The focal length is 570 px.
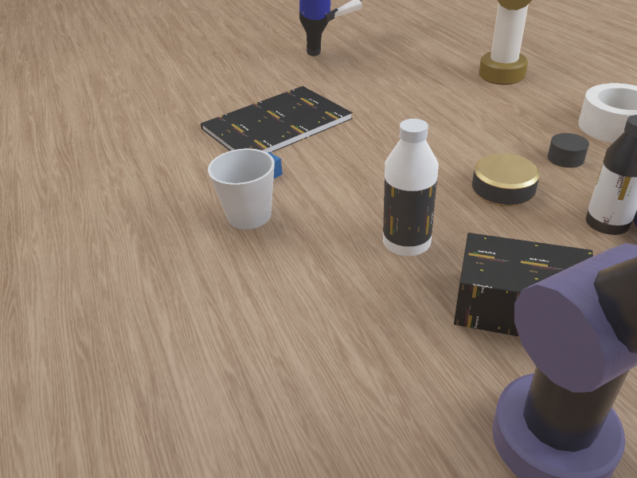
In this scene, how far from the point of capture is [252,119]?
3.148 feet

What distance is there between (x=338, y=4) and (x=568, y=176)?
878 mm

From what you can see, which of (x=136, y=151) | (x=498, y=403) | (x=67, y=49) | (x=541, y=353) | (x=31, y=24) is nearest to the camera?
(x=541, y=353)

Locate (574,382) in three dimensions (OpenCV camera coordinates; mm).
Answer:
(169, 94, 373)

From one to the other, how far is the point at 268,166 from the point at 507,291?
345 millimetres

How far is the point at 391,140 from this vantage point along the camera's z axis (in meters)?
0.903

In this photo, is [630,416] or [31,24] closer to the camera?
[630,416]

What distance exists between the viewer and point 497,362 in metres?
0.559

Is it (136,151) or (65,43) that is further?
(65,43)

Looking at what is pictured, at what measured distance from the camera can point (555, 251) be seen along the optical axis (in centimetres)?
58.7

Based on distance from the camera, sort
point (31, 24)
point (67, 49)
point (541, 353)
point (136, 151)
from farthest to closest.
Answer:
point (31, 24) > point (67, 49) > point (136, 151) > point (541, 353)

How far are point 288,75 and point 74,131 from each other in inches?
16.27

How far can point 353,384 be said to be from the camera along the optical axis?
548 mm

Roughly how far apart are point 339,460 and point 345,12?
2.847 ft

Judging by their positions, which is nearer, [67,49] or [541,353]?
[541,353]

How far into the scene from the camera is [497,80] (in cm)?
103.2

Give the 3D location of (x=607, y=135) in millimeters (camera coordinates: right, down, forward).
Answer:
(439, -158, 860)

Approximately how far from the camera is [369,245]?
2.317 feet

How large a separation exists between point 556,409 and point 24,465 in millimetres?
451

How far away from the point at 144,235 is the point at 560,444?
544mm

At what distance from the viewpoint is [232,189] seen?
0.691 meters

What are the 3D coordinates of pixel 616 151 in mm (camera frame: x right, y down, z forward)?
(340, -100, 646)

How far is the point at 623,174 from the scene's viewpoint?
2.121 feet
